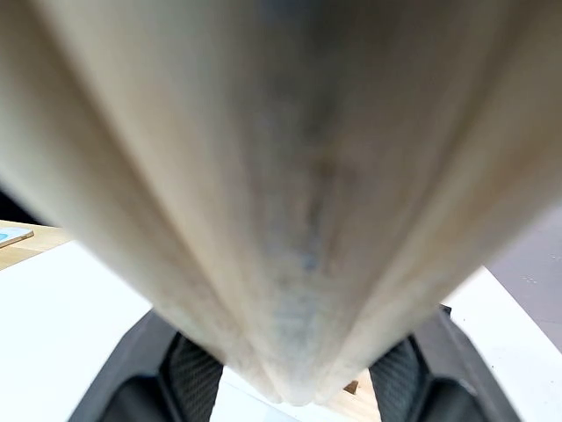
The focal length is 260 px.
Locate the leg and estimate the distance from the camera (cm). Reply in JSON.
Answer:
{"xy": [290, 193], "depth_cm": 4.4}

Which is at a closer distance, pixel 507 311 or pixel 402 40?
pixel 402 40

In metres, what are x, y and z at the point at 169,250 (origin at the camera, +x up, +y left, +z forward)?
(-0.003, 0.023, 0.051)

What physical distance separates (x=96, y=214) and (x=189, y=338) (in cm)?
3.5

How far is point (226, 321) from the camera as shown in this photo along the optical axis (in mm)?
63

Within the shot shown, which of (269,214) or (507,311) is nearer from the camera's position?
(269,214)

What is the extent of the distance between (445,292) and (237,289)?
0.148 ft

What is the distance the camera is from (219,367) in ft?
0.250

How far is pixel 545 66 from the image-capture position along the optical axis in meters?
0.037

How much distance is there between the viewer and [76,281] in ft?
1.151

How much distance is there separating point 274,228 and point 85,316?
34.6cm

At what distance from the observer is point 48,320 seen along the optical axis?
28.5 cm

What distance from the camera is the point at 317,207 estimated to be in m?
0.045

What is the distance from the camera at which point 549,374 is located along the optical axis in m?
0.247

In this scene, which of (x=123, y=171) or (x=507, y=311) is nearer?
(x=123, y=171)

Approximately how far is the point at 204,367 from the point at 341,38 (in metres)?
0.075

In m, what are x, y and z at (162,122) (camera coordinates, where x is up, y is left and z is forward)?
(0.017, 0.020, 0.041)

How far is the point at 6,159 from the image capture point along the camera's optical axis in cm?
4.4
